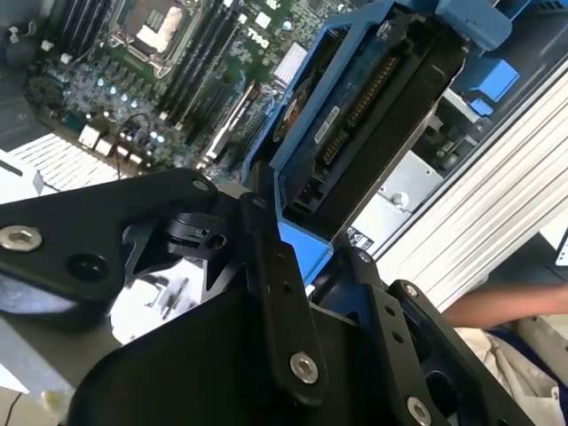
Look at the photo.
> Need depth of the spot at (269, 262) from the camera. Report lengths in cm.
Looks like 8.6 cm.
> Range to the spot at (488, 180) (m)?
It's 0.496 m away.
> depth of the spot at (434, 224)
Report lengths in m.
The depth is 0.527 m.
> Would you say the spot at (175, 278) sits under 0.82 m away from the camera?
yes
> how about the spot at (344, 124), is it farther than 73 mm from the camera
yes
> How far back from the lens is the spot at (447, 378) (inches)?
3.6 in or so.
